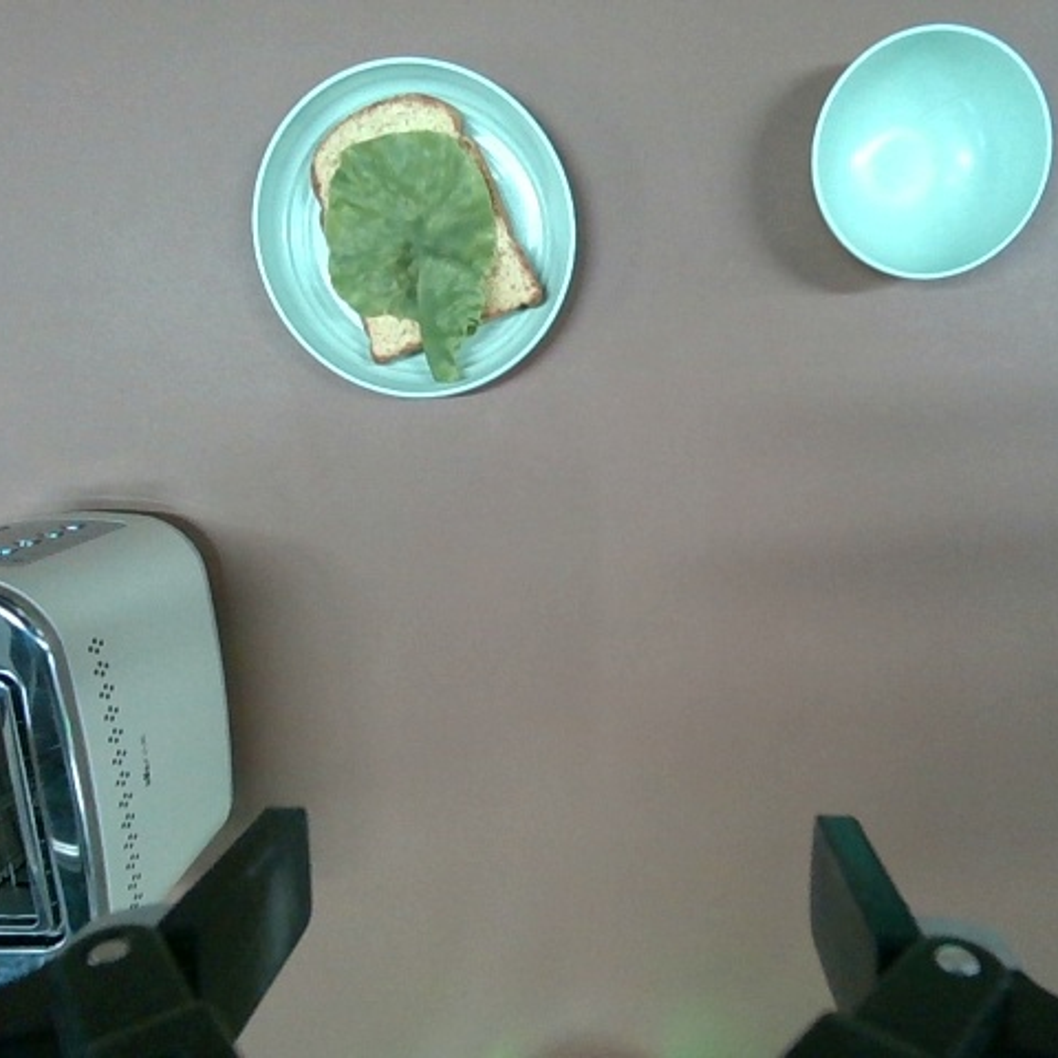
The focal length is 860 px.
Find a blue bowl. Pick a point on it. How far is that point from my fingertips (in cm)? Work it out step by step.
Where the fingertips would meet: at (561, 861), depth ≈ 16.4 cm
Blue bowl: at (933, 133), depth ≈ 51.2 cm
Ahead = object depth − fingertip depth = 51.2 − 16.4 = 34.8 cm
Right of the fingertips ≈ 20.2 cm
Down from the fingertips ≈ -30.7 cm
Total distance = √(ahead² + right² + down²) = √(34.8² + 20.2² + (-30.7)²) = 50.6 cm
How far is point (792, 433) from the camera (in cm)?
57.1
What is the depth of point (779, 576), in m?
0.594
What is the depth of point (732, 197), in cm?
53.8
